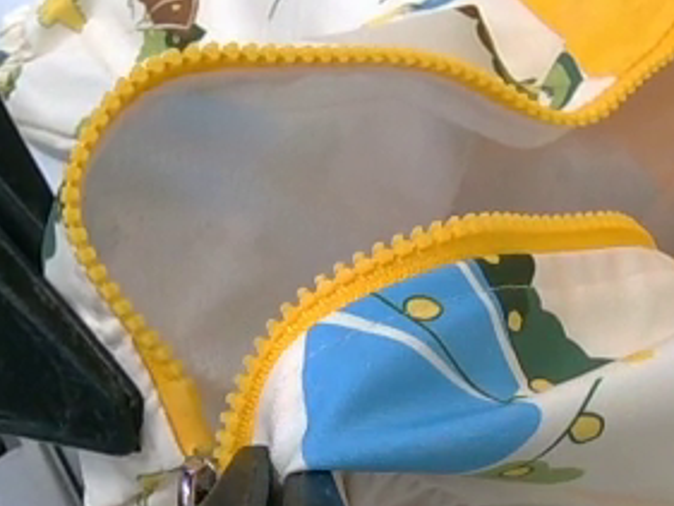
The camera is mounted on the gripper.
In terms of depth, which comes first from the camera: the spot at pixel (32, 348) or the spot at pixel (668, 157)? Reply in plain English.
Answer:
Going with the spot at pixel (32, 348).
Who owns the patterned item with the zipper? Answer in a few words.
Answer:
Can't tell from the photo.
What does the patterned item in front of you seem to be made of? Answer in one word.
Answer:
Fabric
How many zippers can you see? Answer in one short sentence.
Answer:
I can see one zipper.
